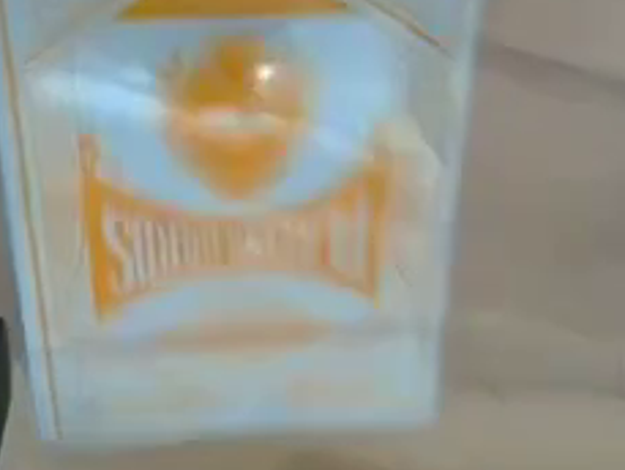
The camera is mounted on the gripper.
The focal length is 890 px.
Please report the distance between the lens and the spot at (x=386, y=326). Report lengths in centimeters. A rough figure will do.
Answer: 14
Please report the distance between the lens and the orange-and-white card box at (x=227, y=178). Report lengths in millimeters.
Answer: 127
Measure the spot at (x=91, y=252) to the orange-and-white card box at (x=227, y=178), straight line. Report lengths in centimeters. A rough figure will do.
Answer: 2
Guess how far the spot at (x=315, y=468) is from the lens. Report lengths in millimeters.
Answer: 191
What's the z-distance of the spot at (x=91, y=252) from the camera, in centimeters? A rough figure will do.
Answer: 13
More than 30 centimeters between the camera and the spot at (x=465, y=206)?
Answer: no
